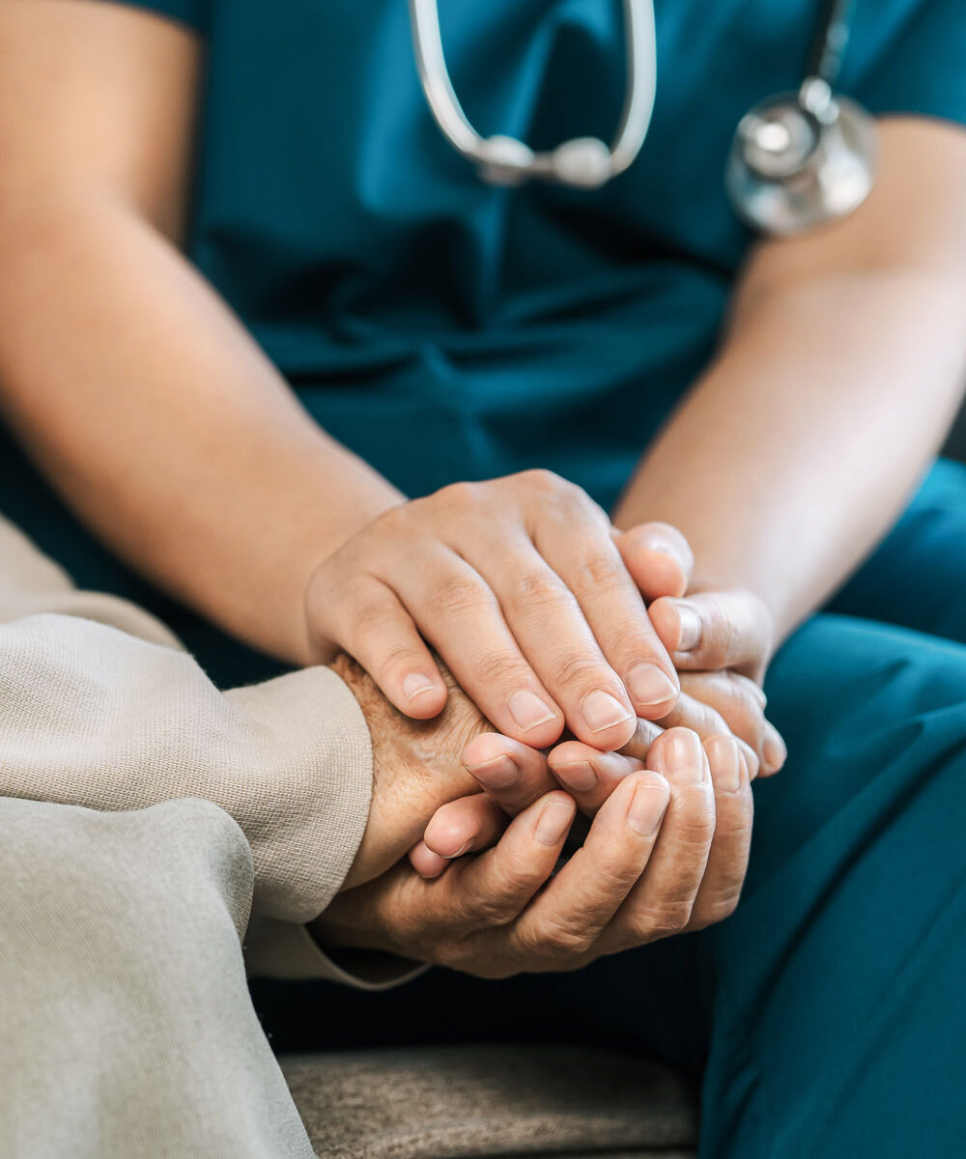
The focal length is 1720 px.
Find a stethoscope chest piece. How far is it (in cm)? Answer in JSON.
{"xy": [802, 160], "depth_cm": 51.9}
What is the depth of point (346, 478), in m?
0.446
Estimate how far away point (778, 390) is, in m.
0.490
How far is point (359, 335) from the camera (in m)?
0.526
